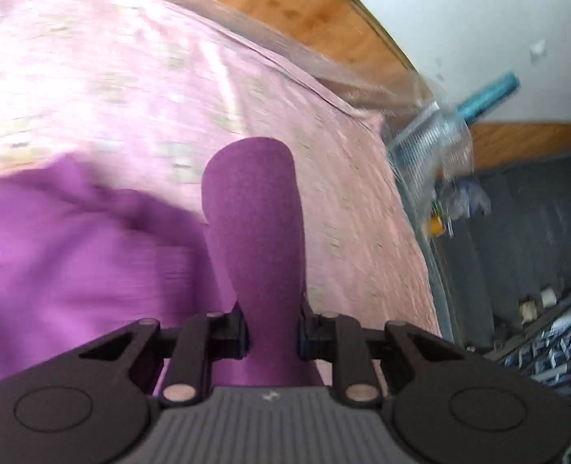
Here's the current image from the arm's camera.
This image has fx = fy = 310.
the pink bear-print bedsheet seen at column 113, row 87 z distance from camera: 11 inches.
the teal rod seen at column 488, row 95 depth (from camera): 35 inches.
estimated depth of the purple garment seen at column 64, row 264: 7 inches.
the spot at column 379, row 92 camera depth: 30 inches.
spatial distance the pink bear-print bedsheet seen at column 113, row 87 to the teal rod seen at column 488, row 95: 46 inches.
camera proximity the spot at column 492, row 328 vs the spot at column 397, row 148: The spot at column 397, row 148.
